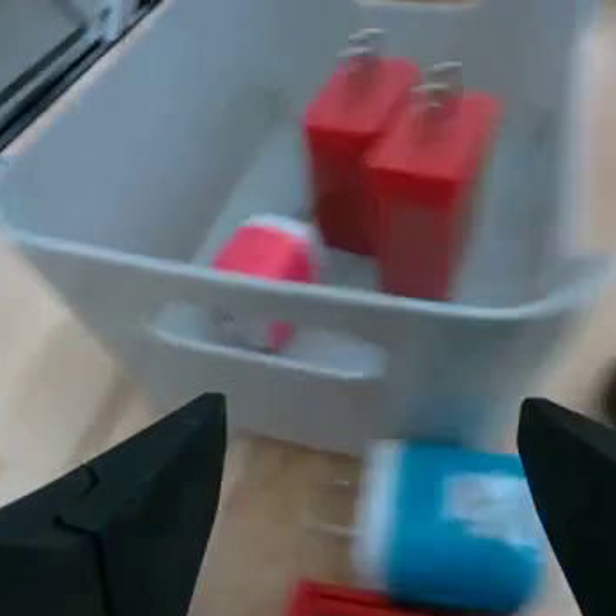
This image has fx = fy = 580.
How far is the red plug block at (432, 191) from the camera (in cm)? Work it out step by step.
True span ~ 3.4 cm
Edge pixels: (368, 175), (471, 202)
Span in pixels = sqrt((471 - 368)**2 + (202 - 175)**2) = 106 px
Depth = focal length * true span / span in pixels = 580 * 3.4 / 106 = 18.6 cm
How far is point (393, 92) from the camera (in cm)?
19.2
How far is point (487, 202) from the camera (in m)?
0.24
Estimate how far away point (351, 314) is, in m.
0.11
